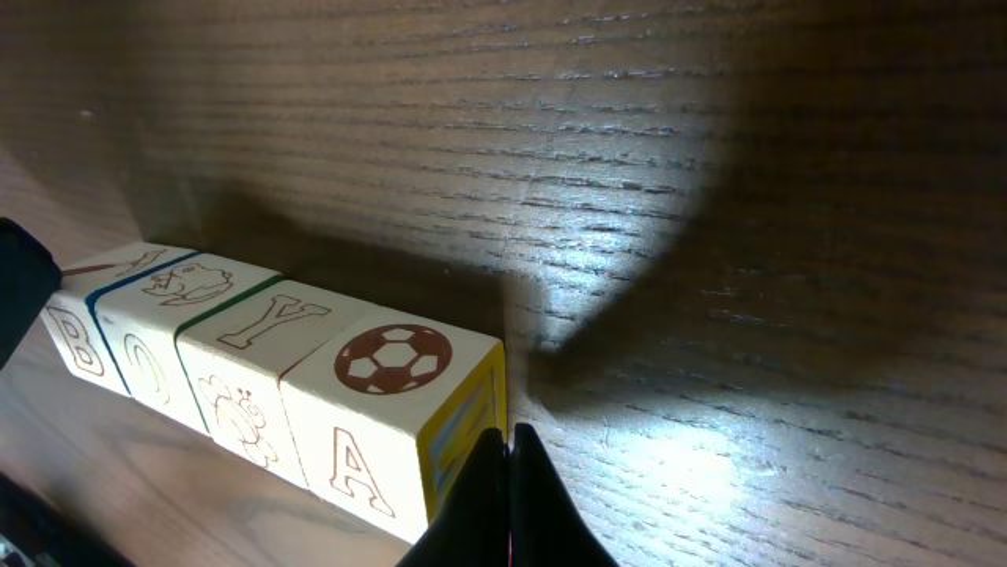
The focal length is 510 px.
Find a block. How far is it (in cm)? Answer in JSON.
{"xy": [397, 391], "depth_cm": 8.7}
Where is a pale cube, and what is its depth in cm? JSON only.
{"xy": [249, 344], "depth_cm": 10.0}
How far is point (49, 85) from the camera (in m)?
0.140
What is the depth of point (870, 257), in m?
0.063
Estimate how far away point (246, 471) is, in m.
0.189
